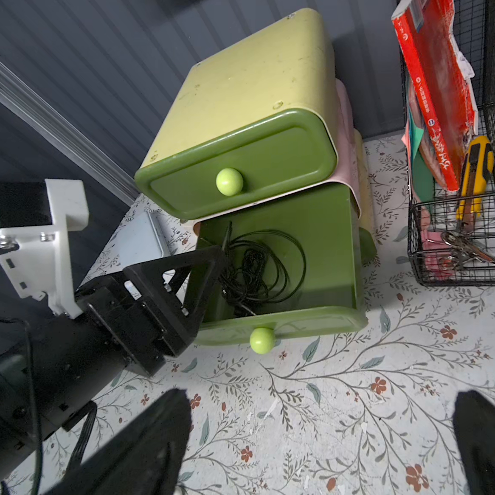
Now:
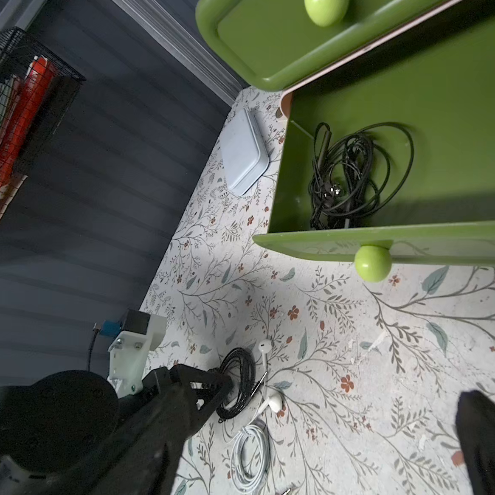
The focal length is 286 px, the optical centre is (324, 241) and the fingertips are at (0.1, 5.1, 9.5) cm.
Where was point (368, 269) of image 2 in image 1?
[260, 345]
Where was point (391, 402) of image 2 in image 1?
[283, 458]
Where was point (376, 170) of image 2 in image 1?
[266, 273]
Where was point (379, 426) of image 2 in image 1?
[274, 482]
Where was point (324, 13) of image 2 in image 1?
[229, 190]
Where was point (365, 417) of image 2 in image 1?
[262, 479]
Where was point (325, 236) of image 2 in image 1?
[228, 324]
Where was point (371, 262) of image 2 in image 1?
[262, 340]
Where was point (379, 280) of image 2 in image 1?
[268, 354]
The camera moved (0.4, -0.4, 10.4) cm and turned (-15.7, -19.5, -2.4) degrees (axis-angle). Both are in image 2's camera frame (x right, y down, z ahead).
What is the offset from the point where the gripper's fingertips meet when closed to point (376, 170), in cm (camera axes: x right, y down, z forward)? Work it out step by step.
Same point in image 1: (266, 273)
Lens distortion: small, but non-square pixels can throw off triangulation
Estimated depth ~ 23.5 cm
Right of the camera ~ 4.2 cm
Down from the camera ~ -5.5 cm
From the fingertips = (right, down, depth) - fingertips = (4.2, -5.5, 23.5) - (0.1, 5.1, 9.5) = (4.1, -10.6, 14.0) cm
If I closed now, would that point be between the fingertips? no
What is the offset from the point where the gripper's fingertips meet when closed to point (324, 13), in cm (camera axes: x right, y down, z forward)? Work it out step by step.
Same point in image 1: (229, 190)
Lens distortion: small, but non-square pixels can throw off triangulation
Estimated depth ~ 14.9 cm
Right of the camera ~ 0.0 cm
Down from the camera ~ -11.1 cm
From the fingertips = (right, down, depth) - fingertips = (0.0, -11.1, 14.9) - (0.1, 5.1, 9.5) = (-0.1, -16.2, 5.4) cm
If I closed now, would that point be between the fingertips? no
